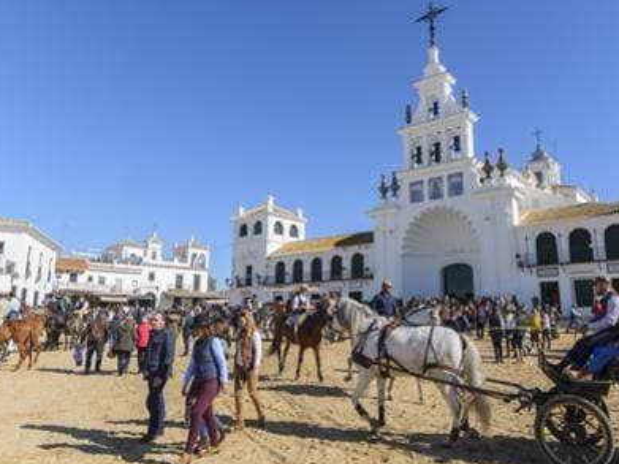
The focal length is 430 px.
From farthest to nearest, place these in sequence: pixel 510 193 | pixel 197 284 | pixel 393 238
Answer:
pixel 197 284 → pixel 393 238 → pixel 510 193

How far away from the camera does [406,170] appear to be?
33.6m

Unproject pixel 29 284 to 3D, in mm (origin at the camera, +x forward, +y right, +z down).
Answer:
(38546, -21750, 4169)

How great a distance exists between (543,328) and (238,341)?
42.6 feet

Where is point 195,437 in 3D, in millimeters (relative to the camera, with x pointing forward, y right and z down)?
(5599, -1348, 2526)

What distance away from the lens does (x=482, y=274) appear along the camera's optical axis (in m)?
28.7

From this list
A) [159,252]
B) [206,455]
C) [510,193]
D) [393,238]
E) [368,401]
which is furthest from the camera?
[159,252]

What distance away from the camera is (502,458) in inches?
202

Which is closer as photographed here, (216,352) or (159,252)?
(216,352)

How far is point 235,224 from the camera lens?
50.0 metres

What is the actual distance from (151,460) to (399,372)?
11.4 feet

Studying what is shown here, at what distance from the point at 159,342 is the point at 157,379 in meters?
0.50

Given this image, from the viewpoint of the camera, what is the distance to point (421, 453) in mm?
5488

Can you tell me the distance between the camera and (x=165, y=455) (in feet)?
19.9

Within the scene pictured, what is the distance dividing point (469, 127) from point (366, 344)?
95.0 ft

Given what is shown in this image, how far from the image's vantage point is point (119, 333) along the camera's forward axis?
538 inches

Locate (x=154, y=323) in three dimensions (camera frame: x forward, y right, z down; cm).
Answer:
(755, -244, 149)

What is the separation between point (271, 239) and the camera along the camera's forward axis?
46324 mm

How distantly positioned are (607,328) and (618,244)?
81.0 ft

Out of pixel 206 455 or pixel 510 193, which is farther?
pixel 510 193

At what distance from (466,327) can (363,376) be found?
13.2 metres

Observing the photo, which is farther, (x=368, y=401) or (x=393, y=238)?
(x=393, y=238)

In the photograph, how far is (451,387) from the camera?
18.8 ft
